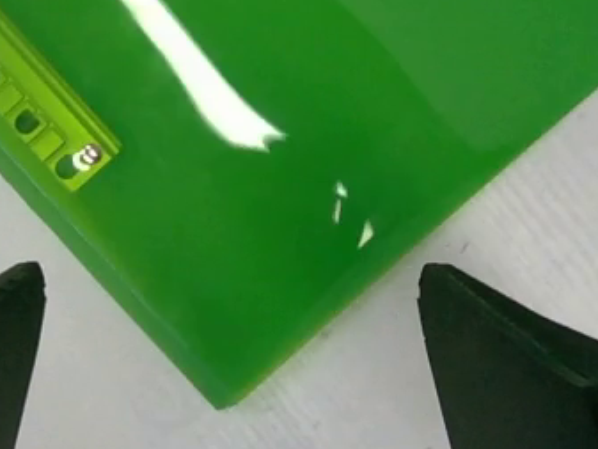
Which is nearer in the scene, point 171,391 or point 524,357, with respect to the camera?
point 524,357

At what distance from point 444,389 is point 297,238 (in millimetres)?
149

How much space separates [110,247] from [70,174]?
35 mm

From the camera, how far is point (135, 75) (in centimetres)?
27.7

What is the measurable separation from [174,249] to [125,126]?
0.177 ft

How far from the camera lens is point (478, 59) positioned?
273 mm

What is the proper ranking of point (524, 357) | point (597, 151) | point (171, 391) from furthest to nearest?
point (171, 391) > point (597, 151) > point (524, 357)

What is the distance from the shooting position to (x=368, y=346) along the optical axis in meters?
0.28

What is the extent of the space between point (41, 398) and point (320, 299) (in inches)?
5.23

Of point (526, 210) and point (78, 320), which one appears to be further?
point (78, 320)

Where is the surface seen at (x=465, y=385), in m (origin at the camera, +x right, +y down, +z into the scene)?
(0.028, 0.028, 0.125)

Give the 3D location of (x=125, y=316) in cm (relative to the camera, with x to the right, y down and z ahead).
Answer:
(-7.5, 4.0, 29.9)

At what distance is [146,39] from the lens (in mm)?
276

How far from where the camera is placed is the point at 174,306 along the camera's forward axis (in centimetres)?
29.0

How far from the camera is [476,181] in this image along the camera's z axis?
275 mm

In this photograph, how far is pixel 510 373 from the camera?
0.11 metres

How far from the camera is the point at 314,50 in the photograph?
0.28 metres

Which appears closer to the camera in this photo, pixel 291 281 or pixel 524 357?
pixel 524 357

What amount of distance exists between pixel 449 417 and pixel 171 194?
17.4 centimetres

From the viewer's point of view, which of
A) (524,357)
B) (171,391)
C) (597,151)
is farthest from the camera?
(171,391)

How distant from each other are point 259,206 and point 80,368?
108 mm

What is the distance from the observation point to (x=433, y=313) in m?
0.14

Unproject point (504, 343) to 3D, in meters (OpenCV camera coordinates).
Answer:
(0.030, 0.017, 0.107)
